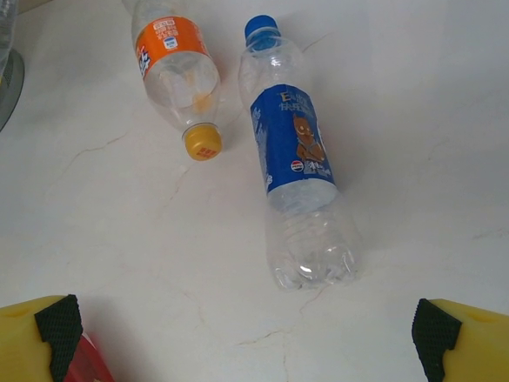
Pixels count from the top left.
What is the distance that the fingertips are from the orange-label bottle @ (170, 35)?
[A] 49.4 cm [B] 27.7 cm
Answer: [B] 27.7 cm
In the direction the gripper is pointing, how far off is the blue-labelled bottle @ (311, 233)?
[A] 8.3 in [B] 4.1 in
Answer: [B] 4.1 in
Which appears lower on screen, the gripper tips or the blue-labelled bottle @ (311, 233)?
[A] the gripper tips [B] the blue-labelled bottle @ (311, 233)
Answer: [A] the gripper tips
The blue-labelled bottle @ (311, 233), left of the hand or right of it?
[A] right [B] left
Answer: [A] right
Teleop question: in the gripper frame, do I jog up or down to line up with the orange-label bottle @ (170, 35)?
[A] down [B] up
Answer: [B] up
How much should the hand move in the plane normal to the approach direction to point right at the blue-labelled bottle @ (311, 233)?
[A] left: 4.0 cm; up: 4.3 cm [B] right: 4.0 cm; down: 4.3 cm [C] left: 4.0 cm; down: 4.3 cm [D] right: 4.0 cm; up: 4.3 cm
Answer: [B] right: 4.0 cm; down: 4.3 cm
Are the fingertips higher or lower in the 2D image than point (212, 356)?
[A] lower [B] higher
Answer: [B] higher
